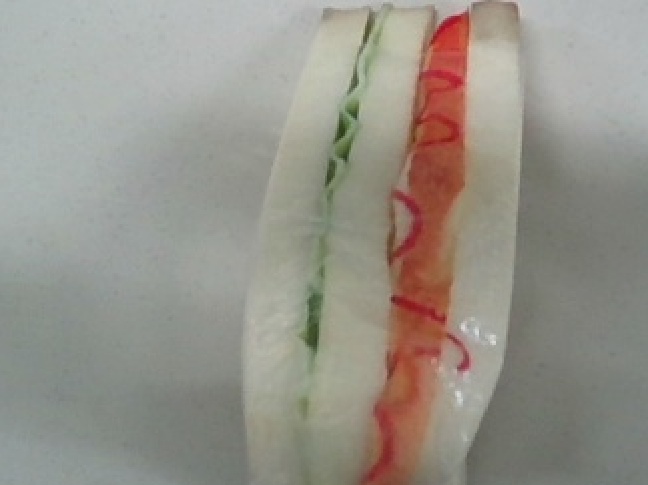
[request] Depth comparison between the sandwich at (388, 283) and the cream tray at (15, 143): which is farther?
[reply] The cream tray, by depth.
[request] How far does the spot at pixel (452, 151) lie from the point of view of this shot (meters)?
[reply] Roughly 0.151 metres.
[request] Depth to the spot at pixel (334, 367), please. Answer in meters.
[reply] Somewhere near 0.128 metres.
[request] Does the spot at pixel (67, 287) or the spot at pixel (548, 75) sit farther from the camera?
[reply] The spot at pixel (67, 287) lies farther out.
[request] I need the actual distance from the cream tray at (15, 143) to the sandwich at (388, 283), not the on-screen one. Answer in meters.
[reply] Approximately 0.125 metres.
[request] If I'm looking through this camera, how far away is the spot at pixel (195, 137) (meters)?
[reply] Roughly 0.207 metres.
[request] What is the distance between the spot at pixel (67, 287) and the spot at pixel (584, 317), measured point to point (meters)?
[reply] Around 0.143 metres.
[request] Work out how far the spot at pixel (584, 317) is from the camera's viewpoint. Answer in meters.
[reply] 0.207 metres, roughly.
